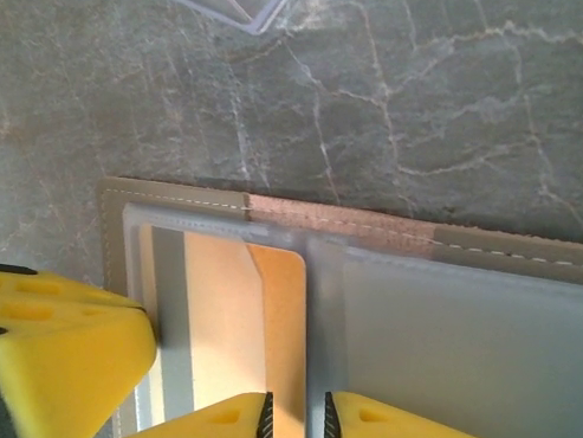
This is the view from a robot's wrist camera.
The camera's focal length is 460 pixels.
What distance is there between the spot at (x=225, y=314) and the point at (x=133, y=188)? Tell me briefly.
Close to 4.6 centimetres.

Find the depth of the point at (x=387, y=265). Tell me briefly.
Maybe 8.5 centimetres.

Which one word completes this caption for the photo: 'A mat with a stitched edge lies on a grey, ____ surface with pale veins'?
Marbled

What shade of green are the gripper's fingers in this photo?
They're yellow, not green

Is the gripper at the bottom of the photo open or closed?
Open, with a gap

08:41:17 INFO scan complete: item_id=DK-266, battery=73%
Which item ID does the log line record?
DK-266

